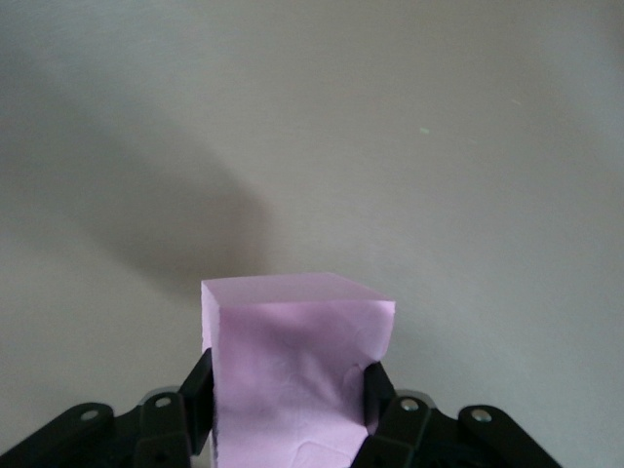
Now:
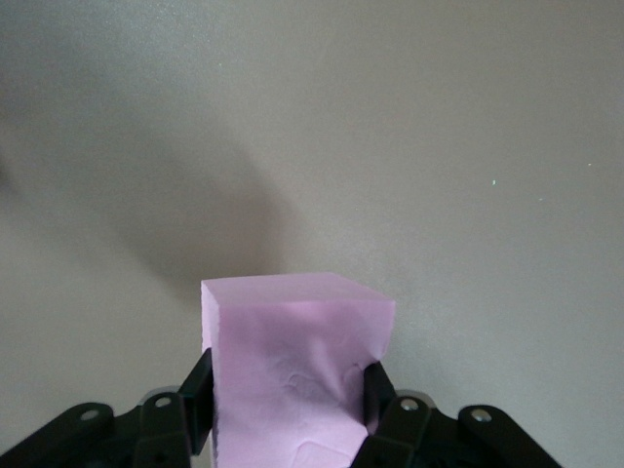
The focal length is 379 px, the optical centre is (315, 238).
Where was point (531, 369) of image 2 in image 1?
[485, 305]
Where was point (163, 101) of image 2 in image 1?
[76, 91]
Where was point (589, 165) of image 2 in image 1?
[511, 100]
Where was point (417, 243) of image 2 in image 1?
[354, 198]
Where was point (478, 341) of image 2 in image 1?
[429, 286]
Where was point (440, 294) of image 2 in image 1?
[384, 245]
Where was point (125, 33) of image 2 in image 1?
[22, 25]
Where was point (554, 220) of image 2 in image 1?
[485, 158]
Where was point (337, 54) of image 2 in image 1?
[243, 21]
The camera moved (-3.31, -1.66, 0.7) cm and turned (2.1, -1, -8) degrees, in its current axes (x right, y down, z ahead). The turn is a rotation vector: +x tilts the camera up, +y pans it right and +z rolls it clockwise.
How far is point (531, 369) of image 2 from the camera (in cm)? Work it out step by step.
Same point in image 1: (485, 305)
Lens distortion: small
Corrected for the turn = (485, 305) rotated by (-2.1, 1, 8) degrees = (482, 344)
Shift in x = 482 - 531 = -49 px
Pixels from centre = 482 - 315 = 167 px
Depth = (focal length * move right - pixels from centre * move ahead) / shift = (379 * (-3.31) - 167 * 0.7) / (-49) = (-1254.49 - 116.9) / (-49) = -1371.39 / (-49) = 28.0 cm
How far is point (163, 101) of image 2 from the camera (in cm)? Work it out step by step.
Same point in image 1: (76, 91)
Lens distortion: small
Corrected for the turn = (76, 91) rotated by (-2.1, 1, 8) degrees = (110, 78)
Shift in x = 110 - 163 = -53 px
Pixels from centre = 110 - 315 = -205 px
Depth = (focal length * move right - pixels from centre * move ahead) / shift = (379 * (-3.31) - (-205) * 0.7) / (-53) = (-1254.49 - (-143.5)) / (-53) = -1110.99 / (-53) = 21.0 cm
